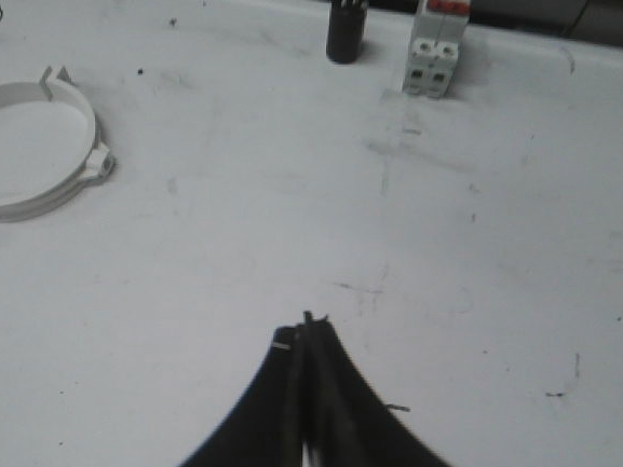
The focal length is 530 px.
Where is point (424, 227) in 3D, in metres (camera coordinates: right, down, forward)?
(0.082, -0.005, 0.389)

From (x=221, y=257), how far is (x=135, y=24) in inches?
9.92

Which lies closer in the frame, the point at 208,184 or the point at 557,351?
the point at 557,351

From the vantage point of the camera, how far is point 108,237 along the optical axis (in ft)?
1.217

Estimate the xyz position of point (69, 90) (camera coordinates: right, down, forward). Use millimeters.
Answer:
(-188, -112, 409)

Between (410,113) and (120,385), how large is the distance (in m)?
0.299

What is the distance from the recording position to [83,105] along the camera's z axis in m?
0.403

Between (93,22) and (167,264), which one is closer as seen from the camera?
(167,264)

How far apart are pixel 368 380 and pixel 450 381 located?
0.167 feet

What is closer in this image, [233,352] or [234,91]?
[233,352]

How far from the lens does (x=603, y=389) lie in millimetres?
338

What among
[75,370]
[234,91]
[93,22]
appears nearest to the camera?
[75,370]

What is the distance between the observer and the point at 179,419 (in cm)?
31.5

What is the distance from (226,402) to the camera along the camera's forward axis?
0.321 metres

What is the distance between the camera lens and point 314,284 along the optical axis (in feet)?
1.189

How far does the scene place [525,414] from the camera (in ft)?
1.075

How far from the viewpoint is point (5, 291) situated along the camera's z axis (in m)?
0.347

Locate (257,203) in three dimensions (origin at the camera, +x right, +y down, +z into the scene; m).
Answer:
(-0.040, -0.022, 0.392)

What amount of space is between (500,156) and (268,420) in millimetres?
389

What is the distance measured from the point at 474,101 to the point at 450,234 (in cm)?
13.3

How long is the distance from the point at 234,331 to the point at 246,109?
0.622 feet

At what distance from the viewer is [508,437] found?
1.053 feet

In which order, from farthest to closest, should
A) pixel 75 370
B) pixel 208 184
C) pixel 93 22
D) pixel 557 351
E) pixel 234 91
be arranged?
pixel 93 22
pixel 234 91
pixel 208 184
pixel 557 351
pixel 75 370
